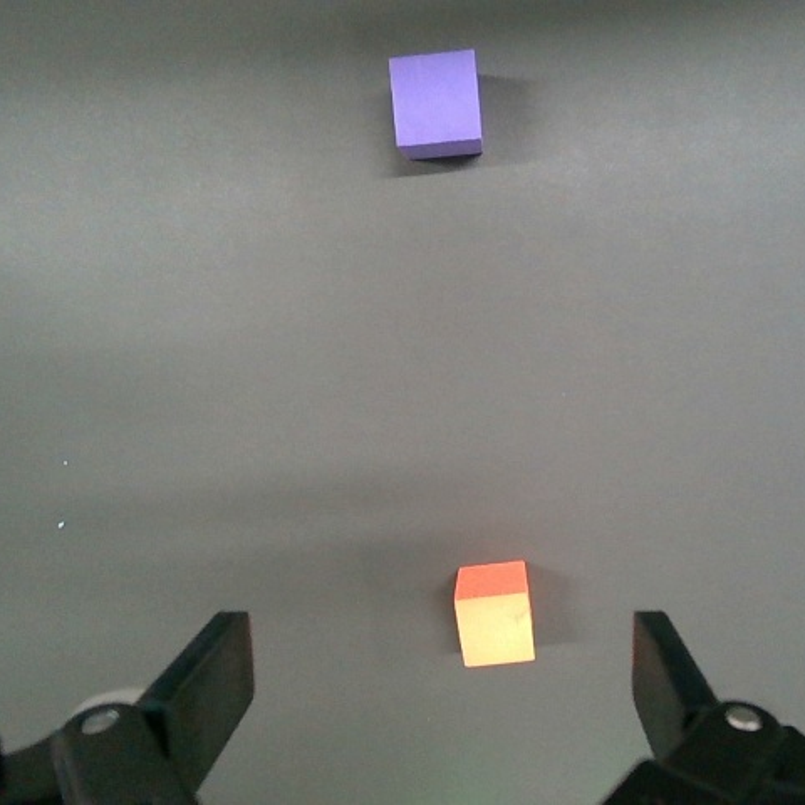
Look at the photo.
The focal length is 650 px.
[request] Which has the lower depth value, the orange block at pixel x=495, y=614 or the purple block at pixel x=436, y=103? Format: JSON
[reply] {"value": "purple block"}
[request] I'm curious how wide the orange block at pixel x=495, y=614 is. I need it in centimetres. Format: JSON
[reply] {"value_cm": 6.4}
[request] What's the 3D distance the orange block at pixel x=495, y=614 to the purple block at pixel x=436, y=103? I need it in centimetres. Format: JSON
[reply] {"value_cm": 39.6}
